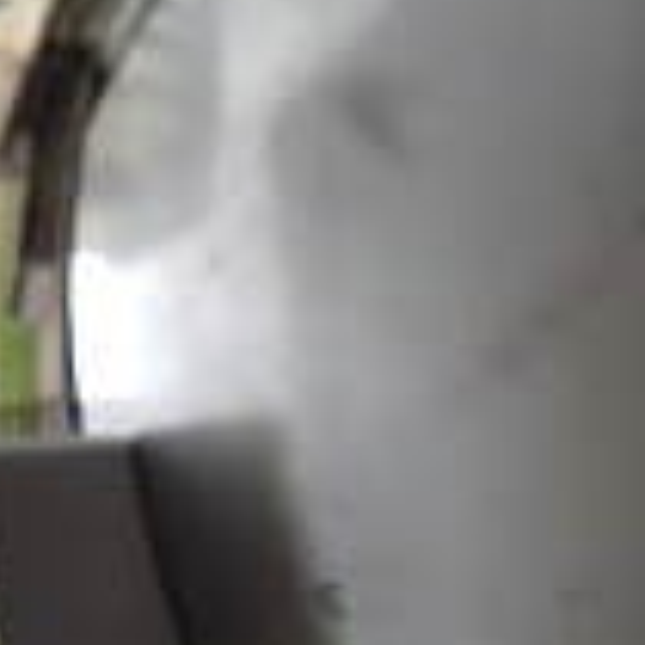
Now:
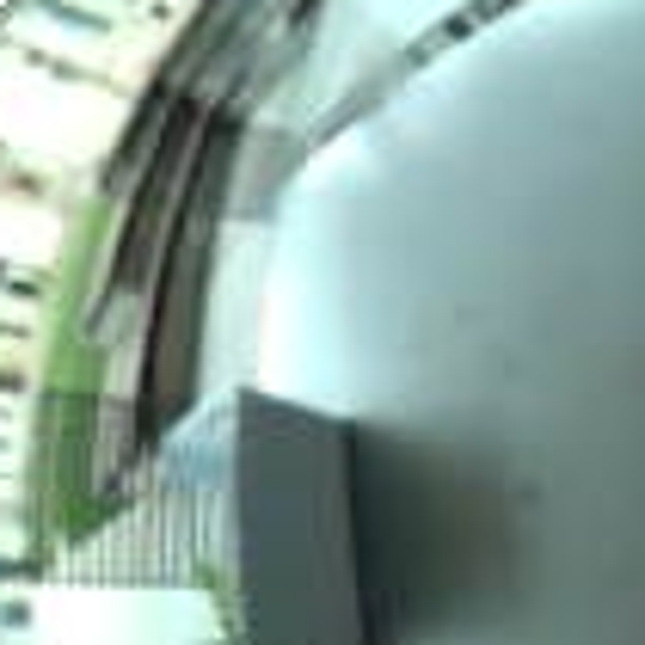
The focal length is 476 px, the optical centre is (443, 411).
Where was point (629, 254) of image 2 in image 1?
[534, 109]
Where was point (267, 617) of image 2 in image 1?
out of view
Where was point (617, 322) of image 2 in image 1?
[516, 280]
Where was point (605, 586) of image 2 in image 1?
out of view
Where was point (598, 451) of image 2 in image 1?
[496, 580]
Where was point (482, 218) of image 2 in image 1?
[276, 100]
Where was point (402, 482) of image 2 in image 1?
[230, 559]
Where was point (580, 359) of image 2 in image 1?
[444, 372]
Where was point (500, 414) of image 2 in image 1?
[324, 475]
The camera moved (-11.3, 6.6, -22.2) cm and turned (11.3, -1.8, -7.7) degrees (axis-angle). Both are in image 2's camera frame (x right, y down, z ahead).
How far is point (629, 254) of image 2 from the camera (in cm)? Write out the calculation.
Same point in image 1: (534, 109)
Lens distortion: too large to triangulate
Estimated depth ≈ 38.7 cm
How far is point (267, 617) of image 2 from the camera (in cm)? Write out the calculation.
Same point in image 1: out of view, so can't triangulate
Estimated depth ≈ 44.2 cm
